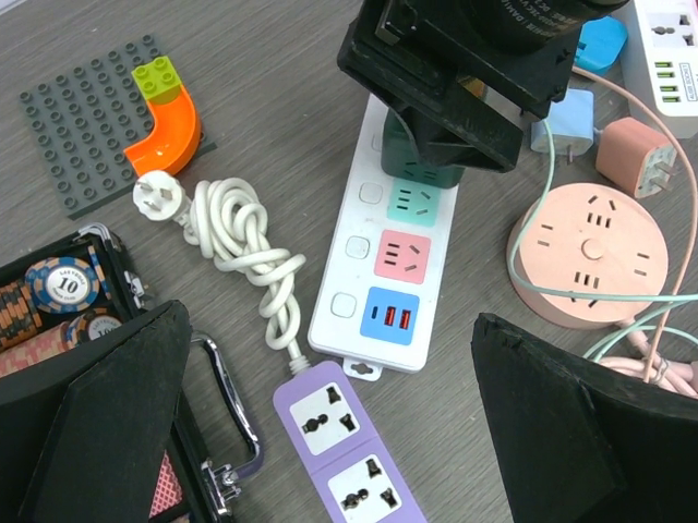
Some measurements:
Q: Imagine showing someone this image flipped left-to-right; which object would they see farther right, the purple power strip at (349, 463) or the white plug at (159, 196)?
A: The white plug
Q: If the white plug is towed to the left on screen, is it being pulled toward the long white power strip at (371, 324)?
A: No
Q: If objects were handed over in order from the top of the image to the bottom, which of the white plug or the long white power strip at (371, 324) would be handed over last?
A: The long white power strip
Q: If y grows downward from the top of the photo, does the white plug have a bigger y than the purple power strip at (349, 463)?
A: No
